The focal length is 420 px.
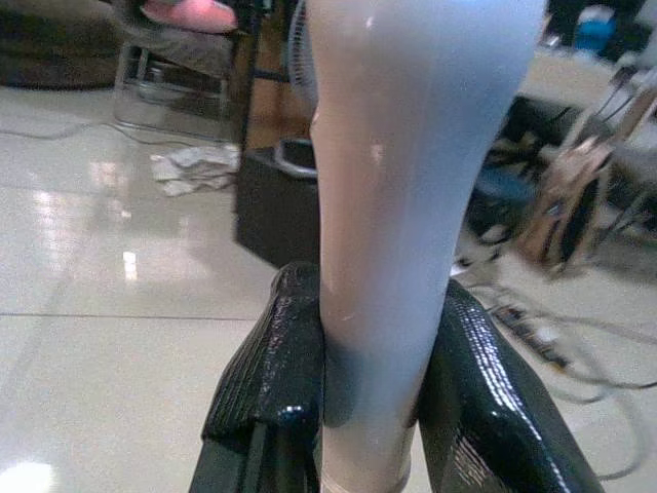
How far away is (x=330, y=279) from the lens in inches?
2.56

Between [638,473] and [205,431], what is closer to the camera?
[205,431]

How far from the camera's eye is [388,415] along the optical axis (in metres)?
0.075

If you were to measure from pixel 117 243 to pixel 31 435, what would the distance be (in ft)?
1.666

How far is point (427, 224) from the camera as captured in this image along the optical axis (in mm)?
56

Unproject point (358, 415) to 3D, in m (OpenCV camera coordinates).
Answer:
(0.004, 0.030, 0.075)

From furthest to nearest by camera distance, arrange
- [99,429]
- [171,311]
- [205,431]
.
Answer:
[171,311] > [99,429] > [205,431]

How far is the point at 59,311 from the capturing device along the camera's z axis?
884 millimetres

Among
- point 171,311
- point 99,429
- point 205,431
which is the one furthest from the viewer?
point 171,311

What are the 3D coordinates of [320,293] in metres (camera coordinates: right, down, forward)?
(-0.002, 0.007, 0.070)

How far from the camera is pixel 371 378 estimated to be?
0.226 ft

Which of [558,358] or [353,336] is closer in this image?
[353,336]

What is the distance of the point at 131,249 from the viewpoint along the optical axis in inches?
42.21

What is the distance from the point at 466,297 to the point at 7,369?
3.131 feet

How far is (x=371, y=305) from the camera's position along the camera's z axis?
62mm

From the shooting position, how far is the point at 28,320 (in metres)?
0.853

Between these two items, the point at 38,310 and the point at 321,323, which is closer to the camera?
the point at 321,323

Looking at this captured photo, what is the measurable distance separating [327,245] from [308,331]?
1.4 centimetres

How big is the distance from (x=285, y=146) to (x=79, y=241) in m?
0.573

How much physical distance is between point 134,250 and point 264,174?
1.281 ft

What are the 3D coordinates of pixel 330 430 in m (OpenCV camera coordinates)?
(-0.001, 0.036, 0.082)

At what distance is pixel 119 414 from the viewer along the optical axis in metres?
0.748

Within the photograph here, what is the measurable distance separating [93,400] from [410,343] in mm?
864
